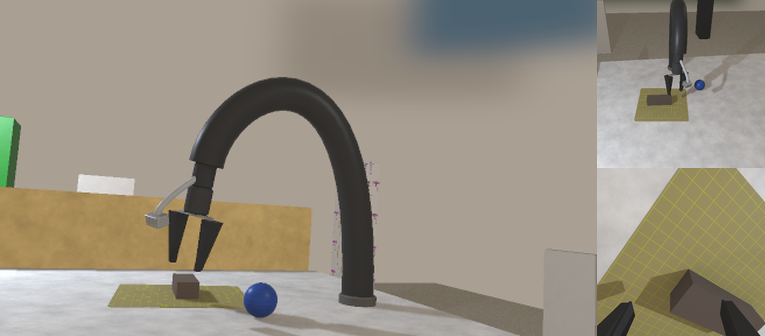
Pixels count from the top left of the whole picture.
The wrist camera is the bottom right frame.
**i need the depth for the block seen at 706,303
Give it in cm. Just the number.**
15.7

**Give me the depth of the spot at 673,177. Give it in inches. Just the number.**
5.6

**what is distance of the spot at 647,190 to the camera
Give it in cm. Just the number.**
14.4

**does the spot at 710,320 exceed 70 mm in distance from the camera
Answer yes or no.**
yes

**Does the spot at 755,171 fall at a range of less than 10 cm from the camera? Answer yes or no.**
no

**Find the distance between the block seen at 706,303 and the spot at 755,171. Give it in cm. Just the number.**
17.2

